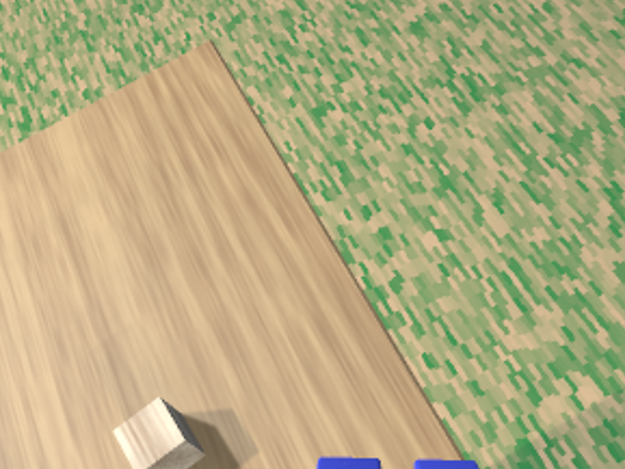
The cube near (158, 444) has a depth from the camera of 374 mm.
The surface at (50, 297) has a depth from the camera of 470 mm.
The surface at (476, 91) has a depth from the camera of 1438 mm.
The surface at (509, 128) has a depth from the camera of 1379 mm.
